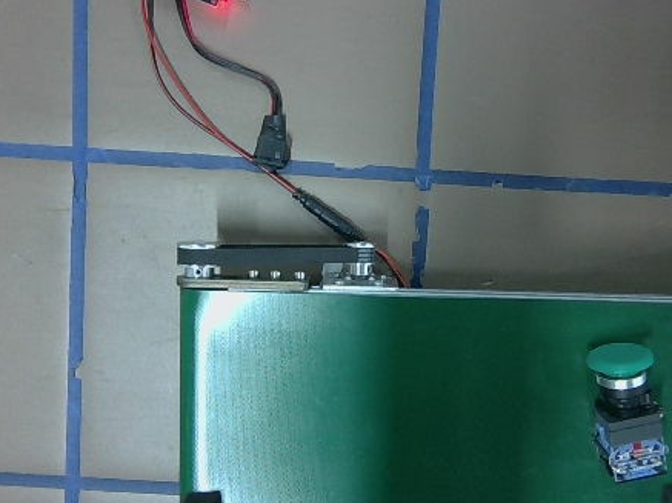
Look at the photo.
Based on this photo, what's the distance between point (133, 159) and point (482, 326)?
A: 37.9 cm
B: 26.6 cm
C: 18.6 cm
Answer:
B
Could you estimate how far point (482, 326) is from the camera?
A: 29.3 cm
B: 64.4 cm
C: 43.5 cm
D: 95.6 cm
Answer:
C
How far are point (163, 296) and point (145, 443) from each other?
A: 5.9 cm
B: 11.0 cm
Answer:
B
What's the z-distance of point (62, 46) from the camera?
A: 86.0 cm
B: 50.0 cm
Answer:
B
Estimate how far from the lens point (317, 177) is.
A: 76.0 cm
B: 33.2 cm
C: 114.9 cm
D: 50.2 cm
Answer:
D
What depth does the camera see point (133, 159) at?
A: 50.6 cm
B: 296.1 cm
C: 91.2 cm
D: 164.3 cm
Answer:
A
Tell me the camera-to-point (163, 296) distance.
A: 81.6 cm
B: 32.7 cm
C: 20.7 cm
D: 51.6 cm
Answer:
D
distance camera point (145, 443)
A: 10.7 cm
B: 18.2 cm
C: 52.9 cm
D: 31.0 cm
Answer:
C
